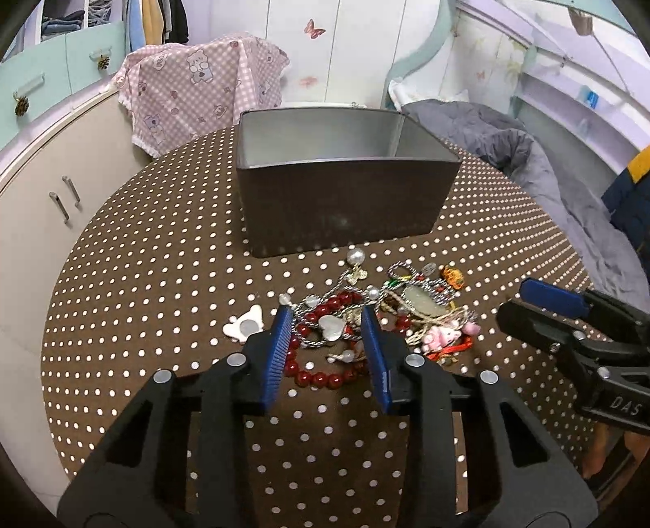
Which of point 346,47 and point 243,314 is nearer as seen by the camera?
point 243,314

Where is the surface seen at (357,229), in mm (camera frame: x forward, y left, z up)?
(164, -21, 22)

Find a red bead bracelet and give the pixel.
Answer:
(320, 378)

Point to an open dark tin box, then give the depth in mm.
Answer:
(340, 193), 136 mm

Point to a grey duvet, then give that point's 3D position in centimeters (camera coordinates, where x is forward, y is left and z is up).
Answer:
(528,161), at (64.2, -74.6, 36.1)

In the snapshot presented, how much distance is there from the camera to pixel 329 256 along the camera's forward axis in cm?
16.7

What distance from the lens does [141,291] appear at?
0.435ft

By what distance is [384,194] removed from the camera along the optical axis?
0.14 metres

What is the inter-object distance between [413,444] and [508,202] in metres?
0.31

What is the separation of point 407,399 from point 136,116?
104.1cm

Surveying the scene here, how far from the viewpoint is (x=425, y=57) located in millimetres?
1096

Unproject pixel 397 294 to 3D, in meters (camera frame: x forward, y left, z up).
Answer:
(0.151, -0.044, -0.019)

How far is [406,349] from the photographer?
3.35 inches

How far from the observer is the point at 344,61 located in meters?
1.15

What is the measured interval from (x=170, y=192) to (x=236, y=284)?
130 mm

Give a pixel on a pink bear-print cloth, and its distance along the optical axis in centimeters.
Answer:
(202, 87), 61.9 centimeters

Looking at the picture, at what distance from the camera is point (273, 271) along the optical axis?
15.5 cm

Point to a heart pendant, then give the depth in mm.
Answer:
(330, 326), 125 mm

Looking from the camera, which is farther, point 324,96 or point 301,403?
point 324,96

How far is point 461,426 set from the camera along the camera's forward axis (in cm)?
10.1

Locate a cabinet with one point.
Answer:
(51, 193)

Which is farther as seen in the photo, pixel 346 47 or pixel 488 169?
pixel 346 47

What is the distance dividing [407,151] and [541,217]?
22.3 cm
